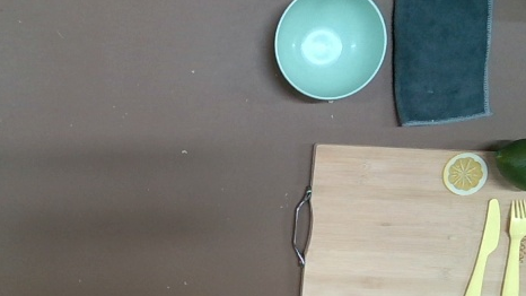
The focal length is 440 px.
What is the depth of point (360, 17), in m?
0.536
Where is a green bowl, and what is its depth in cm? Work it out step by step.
Position in the image: (331, 35)
Edges: (290, 82), (371, 1)
Size in the image = √((371 − 290)² + (82 − 1)²) = 115 px
Real size ≈ 13.4 cm
Depth = focal length × real size ÷ size in the image = 440 × 13.4 ÷ 115 = 51.3 cm
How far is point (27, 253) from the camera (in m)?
0.634
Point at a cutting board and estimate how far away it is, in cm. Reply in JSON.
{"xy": [394, 241], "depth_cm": 61.0}
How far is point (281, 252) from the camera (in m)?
0.625
